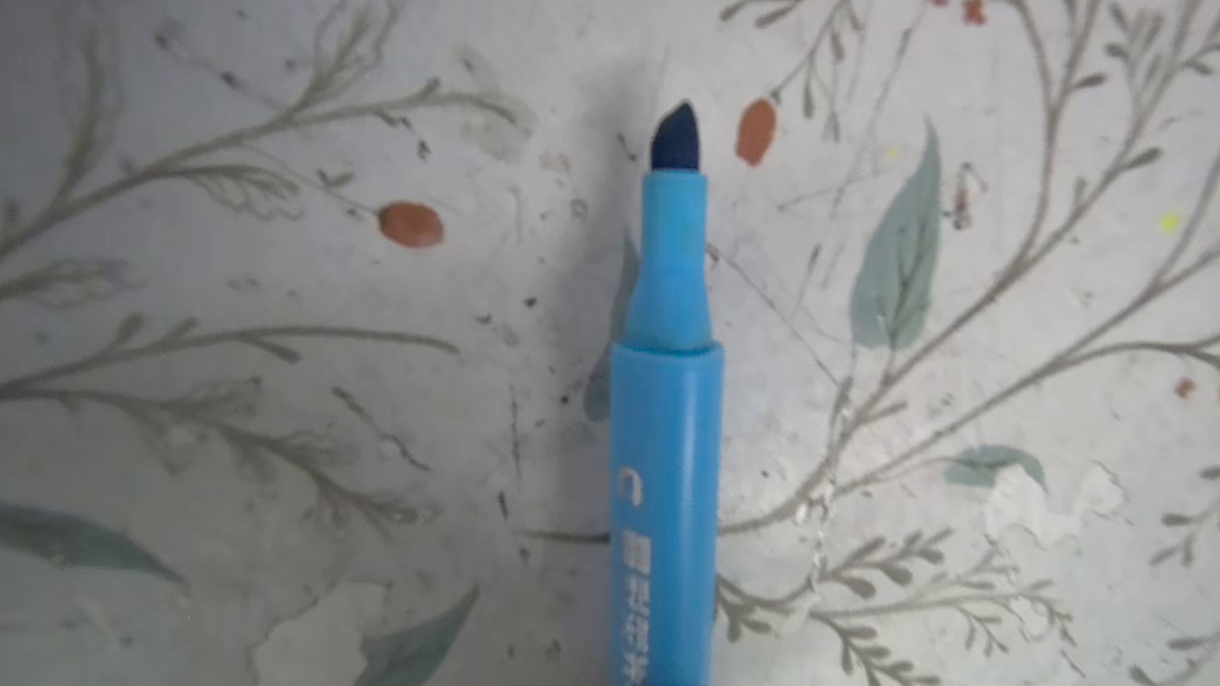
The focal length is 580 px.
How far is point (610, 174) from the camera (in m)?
0.081
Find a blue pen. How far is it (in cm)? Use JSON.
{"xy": [664, 356], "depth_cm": 7.0}
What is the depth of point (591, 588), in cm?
9.6
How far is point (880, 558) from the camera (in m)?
0.105
